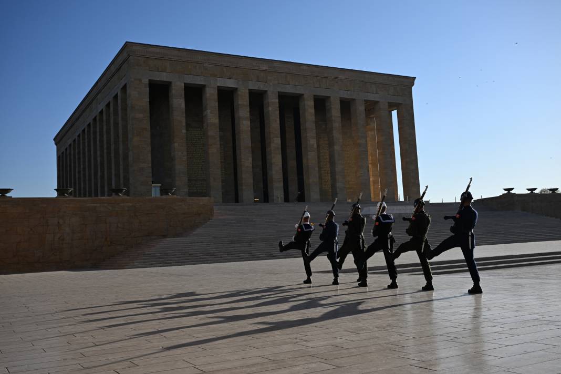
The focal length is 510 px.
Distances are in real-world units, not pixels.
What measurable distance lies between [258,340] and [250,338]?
179mm

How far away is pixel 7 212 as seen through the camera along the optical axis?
22016mm

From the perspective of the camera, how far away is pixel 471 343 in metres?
4.78

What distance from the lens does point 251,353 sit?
185 inches

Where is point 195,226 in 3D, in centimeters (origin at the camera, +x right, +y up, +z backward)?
(-430, -201, -2575)

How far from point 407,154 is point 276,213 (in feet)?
59.8

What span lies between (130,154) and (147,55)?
6.73 meters

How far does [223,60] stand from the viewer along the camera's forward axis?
3641 centimetres

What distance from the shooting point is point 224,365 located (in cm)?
430

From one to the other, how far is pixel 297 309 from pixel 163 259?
533 inches

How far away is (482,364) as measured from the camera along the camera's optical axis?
4.01 m

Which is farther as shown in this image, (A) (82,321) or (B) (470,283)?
(B) (470,283)

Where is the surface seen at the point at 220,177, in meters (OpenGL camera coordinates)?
(-4.39, 0.68, -37.34)

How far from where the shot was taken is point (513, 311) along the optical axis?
6504mm

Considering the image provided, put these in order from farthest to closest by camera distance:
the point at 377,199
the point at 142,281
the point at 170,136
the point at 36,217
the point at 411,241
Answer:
the point at 377,199
the point at 170,136
the point at 36,217
the point at 142,281
the point at 411,241

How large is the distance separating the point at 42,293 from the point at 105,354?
714 centimetres

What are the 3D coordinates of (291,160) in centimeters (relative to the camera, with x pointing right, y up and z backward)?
(95, 218, -4253)

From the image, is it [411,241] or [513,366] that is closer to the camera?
[513,366]

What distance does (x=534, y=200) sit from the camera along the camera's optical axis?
34562mm

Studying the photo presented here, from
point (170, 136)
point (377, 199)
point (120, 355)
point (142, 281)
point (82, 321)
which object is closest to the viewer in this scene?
point (120, 355)

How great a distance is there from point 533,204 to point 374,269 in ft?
83.9

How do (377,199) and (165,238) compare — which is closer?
(165,238)

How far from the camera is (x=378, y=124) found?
4272cm
